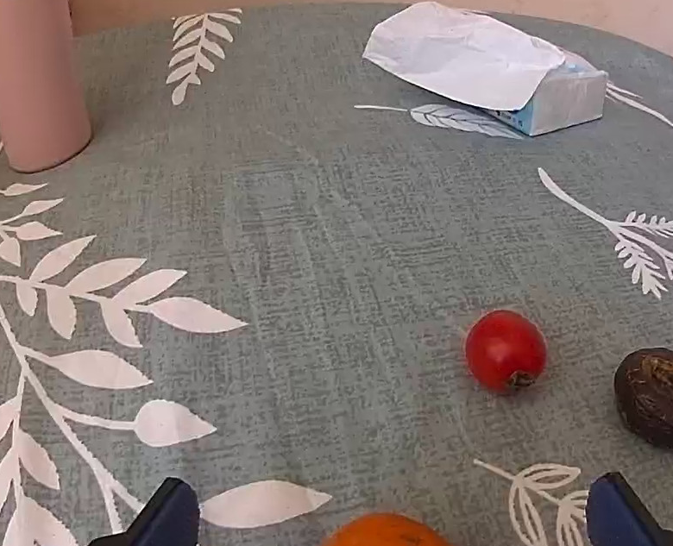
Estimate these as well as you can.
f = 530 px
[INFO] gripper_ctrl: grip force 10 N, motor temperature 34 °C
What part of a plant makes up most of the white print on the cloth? Leaves
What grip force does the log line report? 10 N
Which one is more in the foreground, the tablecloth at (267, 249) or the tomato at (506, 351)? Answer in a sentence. Of the tablecloth at (267, 249) and the tomato at (506, 351), the one in front from the camera's view is the tomato.
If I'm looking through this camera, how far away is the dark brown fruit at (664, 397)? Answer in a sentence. In camera coordinates, the dark brown fruit at (664, 397) has a depth of 153 millimetres.
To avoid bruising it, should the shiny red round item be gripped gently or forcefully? Gently
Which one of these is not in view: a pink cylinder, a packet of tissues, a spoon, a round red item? Spoon
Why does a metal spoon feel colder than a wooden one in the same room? Metal conducts heat away from your hand faster than wood does.
